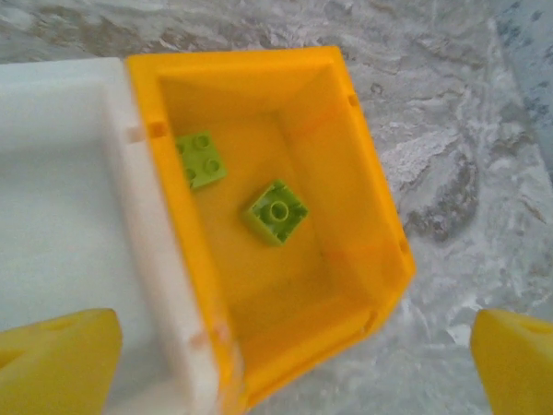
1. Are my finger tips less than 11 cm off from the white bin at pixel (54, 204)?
no
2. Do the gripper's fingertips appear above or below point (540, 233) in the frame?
below
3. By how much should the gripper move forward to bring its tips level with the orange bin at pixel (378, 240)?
roughly 11.4 cm
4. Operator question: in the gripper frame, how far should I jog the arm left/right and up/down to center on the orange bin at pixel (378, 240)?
right by 5.0 cm, down by 4.6 cm
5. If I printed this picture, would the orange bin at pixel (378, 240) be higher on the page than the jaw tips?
yes
